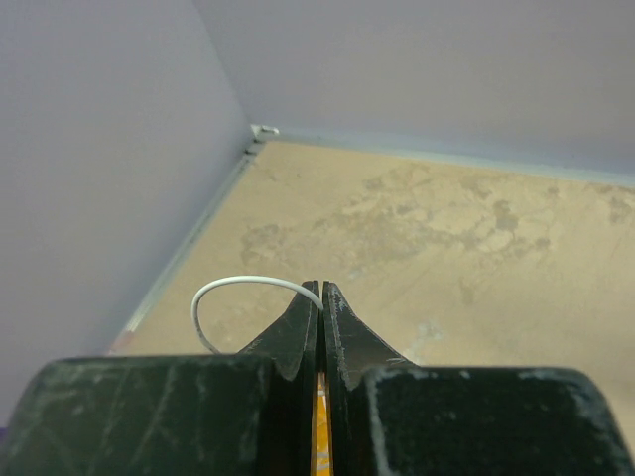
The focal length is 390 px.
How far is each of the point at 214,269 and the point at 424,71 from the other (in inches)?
14.94

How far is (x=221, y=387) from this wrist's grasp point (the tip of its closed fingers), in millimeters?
118

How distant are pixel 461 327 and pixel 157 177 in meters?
0.460

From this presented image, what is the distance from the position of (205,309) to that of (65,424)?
1.626ft

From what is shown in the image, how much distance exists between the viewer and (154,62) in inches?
20.55

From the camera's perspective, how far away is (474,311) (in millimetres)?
419

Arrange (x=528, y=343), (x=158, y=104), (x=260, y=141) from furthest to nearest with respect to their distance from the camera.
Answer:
(x=260, y=141), (x=158, y=104), (x=528, y=343)

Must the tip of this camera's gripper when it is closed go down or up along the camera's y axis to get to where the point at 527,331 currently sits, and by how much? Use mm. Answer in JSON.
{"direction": "down", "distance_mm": 71}

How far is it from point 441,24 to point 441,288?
0.989 feet

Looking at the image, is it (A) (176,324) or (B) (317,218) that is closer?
(A) (176,324)

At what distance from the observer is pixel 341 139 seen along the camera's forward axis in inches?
24.76

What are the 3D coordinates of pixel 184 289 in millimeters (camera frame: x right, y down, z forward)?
(-193, 61, 530)

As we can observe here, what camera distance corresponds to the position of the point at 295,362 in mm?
73

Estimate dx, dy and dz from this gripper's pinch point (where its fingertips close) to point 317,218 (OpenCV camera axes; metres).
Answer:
(-0.009, -0.053, 0.396)

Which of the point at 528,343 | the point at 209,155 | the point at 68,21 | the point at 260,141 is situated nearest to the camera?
the point at 528,343

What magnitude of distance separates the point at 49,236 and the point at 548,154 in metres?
0.624

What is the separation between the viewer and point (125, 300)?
1.832 ft

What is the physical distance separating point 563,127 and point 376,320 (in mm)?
331

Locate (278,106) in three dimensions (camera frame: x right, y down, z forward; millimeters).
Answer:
(-79, -231, 653)

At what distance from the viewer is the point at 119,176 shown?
513 mm

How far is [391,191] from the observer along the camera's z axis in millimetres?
542

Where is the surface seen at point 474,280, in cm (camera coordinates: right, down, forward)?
(16.9, 4.1, 44.0)

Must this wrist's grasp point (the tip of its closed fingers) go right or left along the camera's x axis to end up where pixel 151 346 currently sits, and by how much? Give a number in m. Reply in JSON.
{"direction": "left", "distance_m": 0.219}

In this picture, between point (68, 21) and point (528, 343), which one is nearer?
point (528, 343)

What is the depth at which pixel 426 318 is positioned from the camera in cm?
42.8

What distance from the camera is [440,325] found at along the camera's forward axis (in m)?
0.420

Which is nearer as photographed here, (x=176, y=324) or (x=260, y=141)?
(x=176, y=324)
